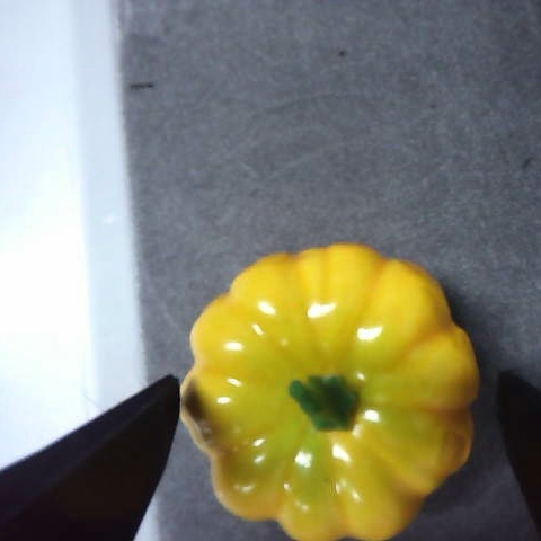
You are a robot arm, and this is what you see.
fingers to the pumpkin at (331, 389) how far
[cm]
0.4 centimetres
